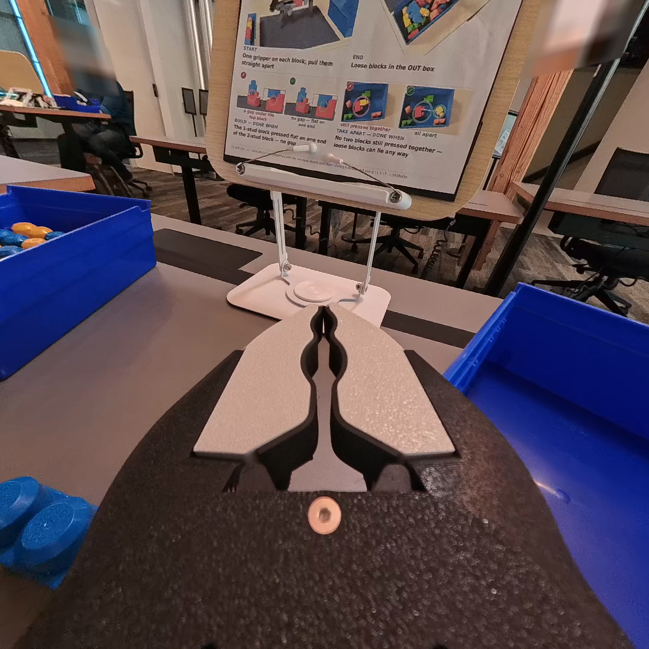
- what is distance of the instruction stand at [309, 295] to the camera
[a] 10 inches
[b] 6 inches
[c] 16 inches
[d] 27 inches
- c
- Let me know whether the spot at pixel [58, 139] is farther from the camera than 50 inches.
[a] No
[b] Yes
- b
- How long would a straight line from the empty blue bin at [561, 439] to the instruction stand at [309, 295] be?
[a] 13 inches
[b] 19 inches
- a
- What depth would a depth sensor at the camera report for the empty blue bin at [561, 439]?
[a] 10 inches
[b] 2 inches
[c] 5 inches
- a
